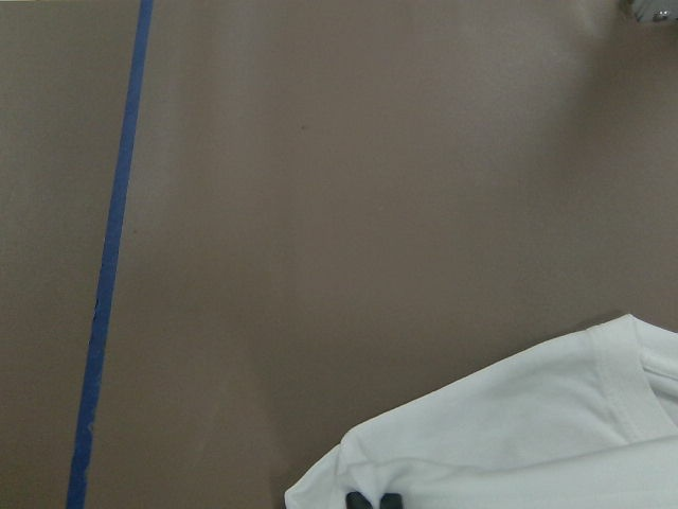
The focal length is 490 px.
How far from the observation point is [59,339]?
29.3cm

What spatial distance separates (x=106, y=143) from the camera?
0.336 m

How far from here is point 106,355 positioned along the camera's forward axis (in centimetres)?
29.0

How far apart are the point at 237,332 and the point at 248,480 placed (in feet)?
0.269

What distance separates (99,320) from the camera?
0.297m

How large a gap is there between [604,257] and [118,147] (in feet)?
1.072

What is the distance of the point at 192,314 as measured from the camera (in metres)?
0.298

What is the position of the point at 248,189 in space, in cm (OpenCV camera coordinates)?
(-6.0, -4.5, 32.5)

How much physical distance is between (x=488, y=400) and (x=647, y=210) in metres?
0.166

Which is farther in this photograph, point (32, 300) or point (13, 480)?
point (32, 300)

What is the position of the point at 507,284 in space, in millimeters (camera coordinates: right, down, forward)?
(104, 17, 304)

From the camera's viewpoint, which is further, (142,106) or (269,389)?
(142,106)

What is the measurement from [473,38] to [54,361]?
0.356 m

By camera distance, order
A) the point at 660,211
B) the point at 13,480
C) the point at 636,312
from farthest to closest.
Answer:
the point at 660,211 > the point at 636,312 > the point at 13,480

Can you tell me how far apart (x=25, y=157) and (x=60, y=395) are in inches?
6.45

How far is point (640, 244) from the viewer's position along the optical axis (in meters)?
0.312

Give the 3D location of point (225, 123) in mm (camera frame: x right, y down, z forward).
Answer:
(-79, -93, 341)

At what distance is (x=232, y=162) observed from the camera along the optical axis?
0.331 meters

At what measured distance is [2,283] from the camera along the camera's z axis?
30.5 cm

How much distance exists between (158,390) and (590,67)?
14.37 inches

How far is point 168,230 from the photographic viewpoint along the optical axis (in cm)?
31.6

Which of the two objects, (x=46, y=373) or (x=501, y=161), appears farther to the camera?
(x=501, y=161)

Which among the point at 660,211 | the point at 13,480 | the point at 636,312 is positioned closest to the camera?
the point at 13,480
